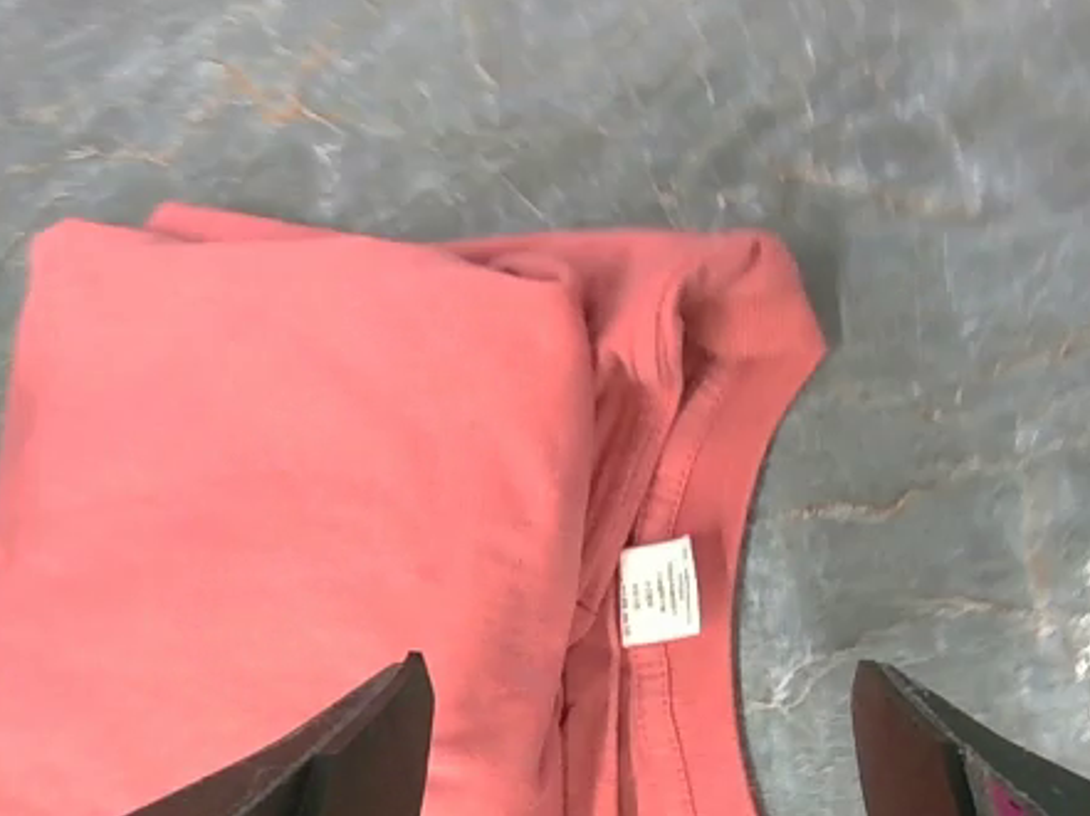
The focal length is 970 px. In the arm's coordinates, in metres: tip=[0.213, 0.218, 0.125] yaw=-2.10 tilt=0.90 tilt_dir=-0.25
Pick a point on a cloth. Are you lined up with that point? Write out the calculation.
Cloth: at (302, 456)
Going straight down, the gripper lands at: (784, 626)
Gap right in the image ≈ -0.120 m
Gap up in the image ≈ 0.045 m
Image right, in the arm's axes = (cos(yaw), sin(yaw)) = (cos(-2.10), sin(-2.10)) = (-0.505, -0.863)
Image up, in the arm's axes = (-sin(yaw), cos(yaw)) = (0.863, -0.505)
Move = gap right × image right + gap up × image up = -0.120 × (-0.505, -0.863) + 0.045 × (0.863, -0.505) = (0.099, 0.081) m
Target = tip + move = (0.213, 0.218) + (0.099, 0.081) = (0.312, 0.299) m
Length of the move = √(0.099² + 0.081²) = 0.128 m
Lined up (within 0.02 m)? 0.128 ≥ 0.02, so no
